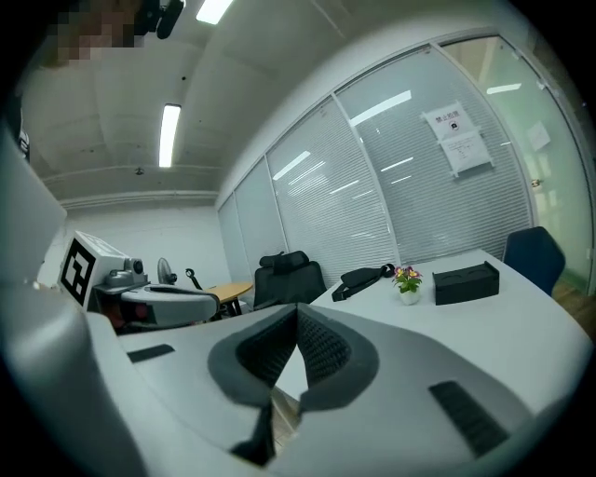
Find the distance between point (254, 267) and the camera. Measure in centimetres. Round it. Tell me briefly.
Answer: Point (254, 267) sits about 218 centimeters away.
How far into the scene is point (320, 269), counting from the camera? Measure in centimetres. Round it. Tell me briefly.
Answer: Approximately 129 centimeters.
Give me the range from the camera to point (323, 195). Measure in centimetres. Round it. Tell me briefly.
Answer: It's about 121 centimeters away.
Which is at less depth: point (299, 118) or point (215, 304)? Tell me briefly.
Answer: It looks like point (215, 304) is nearer.
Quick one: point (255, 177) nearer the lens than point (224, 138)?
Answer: yes
